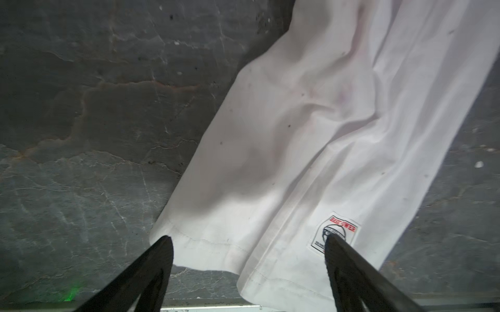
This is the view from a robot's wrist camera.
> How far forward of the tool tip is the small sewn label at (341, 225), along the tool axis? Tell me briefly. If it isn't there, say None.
5.0 cm more.
